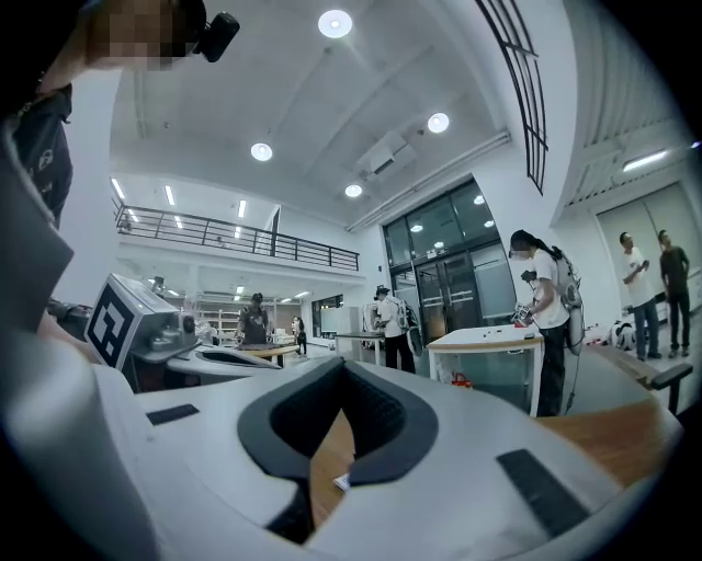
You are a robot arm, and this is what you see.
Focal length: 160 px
**Question:** Camera distance of the spot at (282, 236)? Use metres. Digits only.
**Answer:** 4.51

**Question:** Depth order question: does the spot at (341, 253) come after the spot at (286, 194) going away from the camera? True or false?
**Answer:** true

**Question:** Distance from camera: which is greater, the spot at (456, 146) or the spot at (352, 182)?
**Answer:** spot at (352, 182)

**Question:** Depth check: is the spot at (270, 135) in front of the spot at (319, 203) from the camera's point of view? True or false?
**Answer:** true

**Question:** Give me the direct distance from the spot at (456, 146) to the spot at (282, 236). Use metres. Digits only.
**Answer:** 5.23

